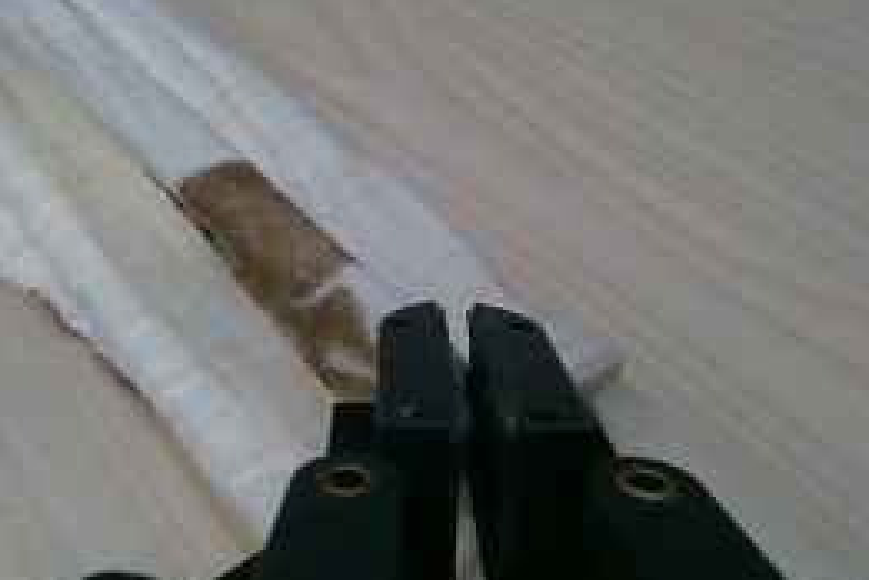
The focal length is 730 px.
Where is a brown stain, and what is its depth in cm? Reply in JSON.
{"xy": [288, 258], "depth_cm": 14.3}
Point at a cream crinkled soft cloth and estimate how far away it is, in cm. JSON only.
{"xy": [154, 191], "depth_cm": 18.3}
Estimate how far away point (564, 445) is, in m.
0.072
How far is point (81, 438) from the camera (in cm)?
15.0
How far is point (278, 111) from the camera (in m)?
0.190
